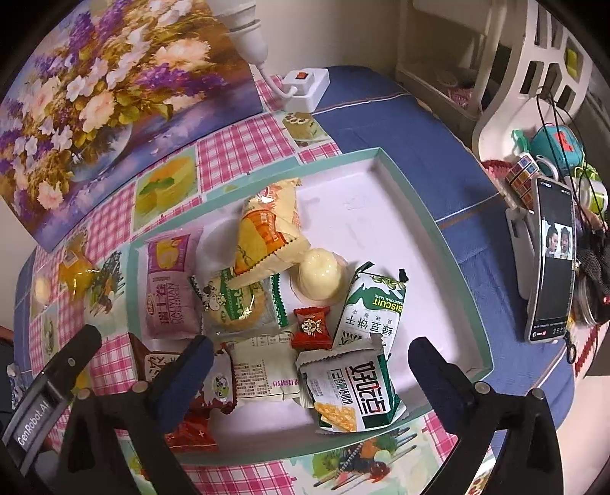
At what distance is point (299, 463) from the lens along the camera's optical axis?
0.476 ft

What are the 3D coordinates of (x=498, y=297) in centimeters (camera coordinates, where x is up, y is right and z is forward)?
(-2.9, 18.5, 17.2)

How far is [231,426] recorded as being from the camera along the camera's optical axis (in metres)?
0.160

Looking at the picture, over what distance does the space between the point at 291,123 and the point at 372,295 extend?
259 mm

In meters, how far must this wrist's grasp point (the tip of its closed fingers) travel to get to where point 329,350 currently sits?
0.026

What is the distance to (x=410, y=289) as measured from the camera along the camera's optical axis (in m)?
0.186

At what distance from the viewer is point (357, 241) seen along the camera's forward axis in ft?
0.675

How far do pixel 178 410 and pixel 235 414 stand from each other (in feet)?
0.398

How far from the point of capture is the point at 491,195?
8.30 inches

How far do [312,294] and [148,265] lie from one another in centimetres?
15.0

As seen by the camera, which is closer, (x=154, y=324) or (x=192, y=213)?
(x=154, y=324)

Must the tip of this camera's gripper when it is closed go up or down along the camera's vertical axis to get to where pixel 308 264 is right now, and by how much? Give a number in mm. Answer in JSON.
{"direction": "up", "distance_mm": 39}

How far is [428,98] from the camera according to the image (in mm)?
312

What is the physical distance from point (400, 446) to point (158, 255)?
0.267 metres

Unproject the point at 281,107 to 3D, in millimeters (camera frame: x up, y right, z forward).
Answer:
(252, -43, 303)

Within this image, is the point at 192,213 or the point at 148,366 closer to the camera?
the point at 148,366

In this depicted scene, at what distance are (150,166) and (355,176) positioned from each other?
32.8 cm

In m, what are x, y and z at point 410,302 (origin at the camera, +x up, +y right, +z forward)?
(-0.029, 0.085, 0.182)

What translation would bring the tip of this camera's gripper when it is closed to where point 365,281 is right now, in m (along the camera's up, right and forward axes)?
(0.027, 0.039, 0.035)

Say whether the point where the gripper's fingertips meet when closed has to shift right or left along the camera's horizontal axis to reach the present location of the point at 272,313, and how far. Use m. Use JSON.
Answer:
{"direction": "left", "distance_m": 0.029}

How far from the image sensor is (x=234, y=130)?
0.953 ft

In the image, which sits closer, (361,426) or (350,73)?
(361,426)

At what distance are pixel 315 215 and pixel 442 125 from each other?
252 mm

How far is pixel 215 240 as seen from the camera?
0.222 m

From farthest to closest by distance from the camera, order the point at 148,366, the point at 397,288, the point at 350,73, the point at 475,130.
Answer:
the point at 350,73 → the point at 475,130 → the point at 397,288 → the point at 148,366

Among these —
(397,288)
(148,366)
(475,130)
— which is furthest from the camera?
(475,130)

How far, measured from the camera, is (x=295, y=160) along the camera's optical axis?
250mm
